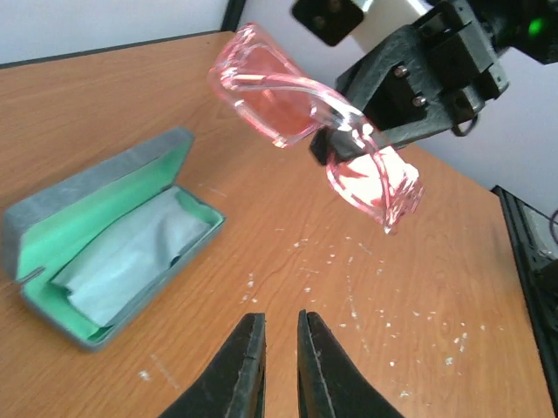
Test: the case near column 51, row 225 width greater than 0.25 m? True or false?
false
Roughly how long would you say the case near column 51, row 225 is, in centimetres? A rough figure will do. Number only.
16
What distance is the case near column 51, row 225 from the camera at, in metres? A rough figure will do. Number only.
0.20
